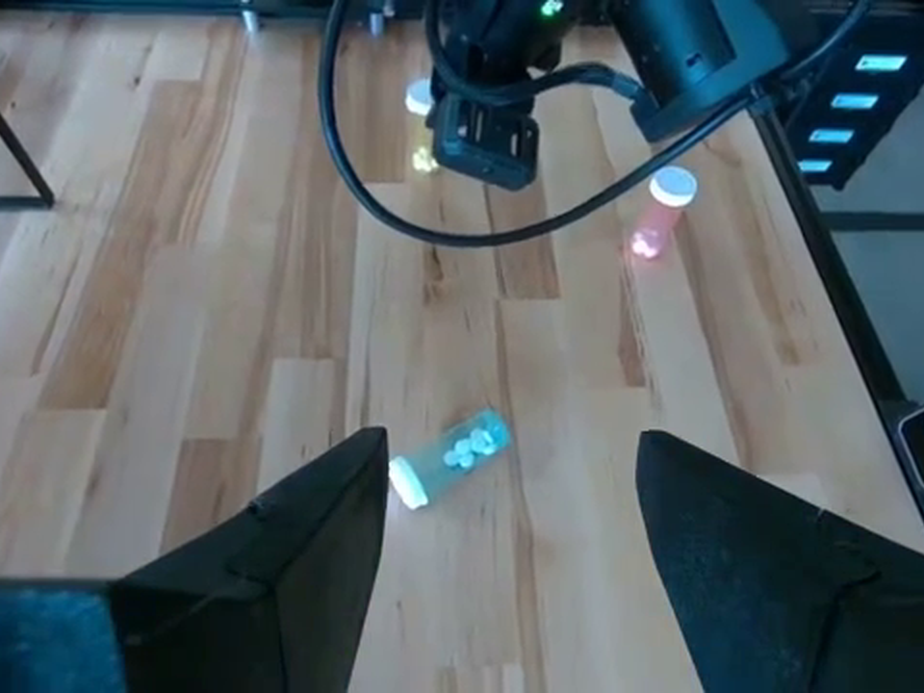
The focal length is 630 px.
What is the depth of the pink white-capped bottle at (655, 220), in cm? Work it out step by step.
True span ≈ 6.3 cm
Endpoints: (639, 254), (682, 168)
Apparent span = √((682 - 639)² + (254 - 168)²) = 96 px
Depth = focal length · true span / apparent span = 630 · 6.3 / 96 = 41.3 cm
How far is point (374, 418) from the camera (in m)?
0.35
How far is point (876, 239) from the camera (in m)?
1.46
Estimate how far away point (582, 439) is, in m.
0.35
